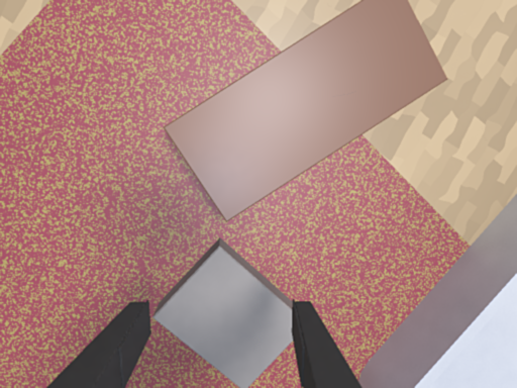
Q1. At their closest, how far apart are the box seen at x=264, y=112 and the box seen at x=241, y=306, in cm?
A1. 1.5

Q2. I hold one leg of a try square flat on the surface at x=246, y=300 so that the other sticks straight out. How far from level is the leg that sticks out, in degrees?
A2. 90

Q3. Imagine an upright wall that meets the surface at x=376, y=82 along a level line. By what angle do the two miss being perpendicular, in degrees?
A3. 0

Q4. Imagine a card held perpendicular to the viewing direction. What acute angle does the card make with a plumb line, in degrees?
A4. 81

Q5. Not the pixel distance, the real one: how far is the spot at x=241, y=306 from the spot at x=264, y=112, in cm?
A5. 11.5

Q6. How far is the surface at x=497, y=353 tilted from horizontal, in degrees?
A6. 0

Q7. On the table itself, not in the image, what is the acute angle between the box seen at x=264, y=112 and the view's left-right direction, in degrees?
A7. 32

